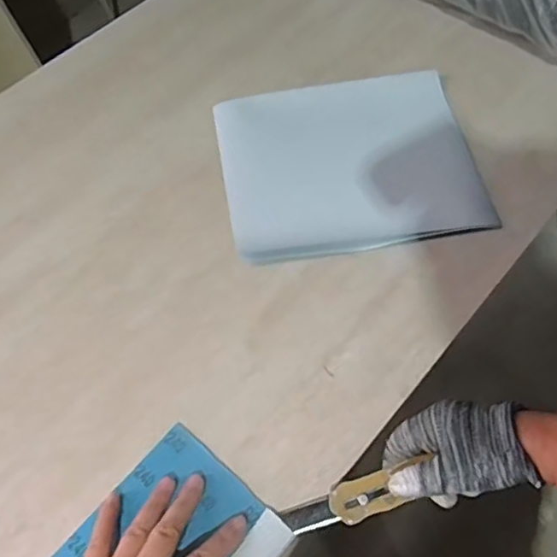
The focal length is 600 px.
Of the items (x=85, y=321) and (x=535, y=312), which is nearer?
(x=85, y=321)

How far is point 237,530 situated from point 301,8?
61.5 cm

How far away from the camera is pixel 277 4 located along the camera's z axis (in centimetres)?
75.7

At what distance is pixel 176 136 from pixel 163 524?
0.41 m

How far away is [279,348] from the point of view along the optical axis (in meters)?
0.56

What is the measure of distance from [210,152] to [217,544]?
1.312 feet

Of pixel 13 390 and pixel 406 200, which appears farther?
pixel 406 200

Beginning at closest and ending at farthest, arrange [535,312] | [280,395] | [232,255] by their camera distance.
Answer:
1. [280,395]
2. [232,255]
3. [535,312]

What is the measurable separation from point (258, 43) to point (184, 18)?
10.7 centimetres

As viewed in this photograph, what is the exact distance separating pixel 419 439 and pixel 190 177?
0.36 m

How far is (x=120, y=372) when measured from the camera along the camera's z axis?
21.69 inches

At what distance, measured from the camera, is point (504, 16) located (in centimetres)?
66.2

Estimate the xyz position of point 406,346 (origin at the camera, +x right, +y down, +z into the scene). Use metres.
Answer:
(0.120, 0.063, 0.557)

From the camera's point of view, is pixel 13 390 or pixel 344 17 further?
pixel 344 17

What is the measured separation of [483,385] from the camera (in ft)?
4.53

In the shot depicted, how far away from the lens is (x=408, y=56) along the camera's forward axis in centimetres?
71.2

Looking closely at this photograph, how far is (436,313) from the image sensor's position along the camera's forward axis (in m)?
0.57

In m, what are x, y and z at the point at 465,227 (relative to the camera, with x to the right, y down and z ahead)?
(0.191, -0.052, 0.601)

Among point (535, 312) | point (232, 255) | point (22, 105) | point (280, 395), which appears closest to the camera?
point (280, 395)

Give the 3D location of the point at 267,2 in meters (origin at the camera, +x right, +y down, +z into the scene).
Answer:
(-0.014, -0.357, 0.761)

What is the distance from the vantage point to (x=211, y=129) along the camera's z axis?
67.6 centimetres

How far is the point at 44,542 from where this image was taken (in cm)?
49.2

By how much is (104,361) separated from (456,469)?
1.050 feet
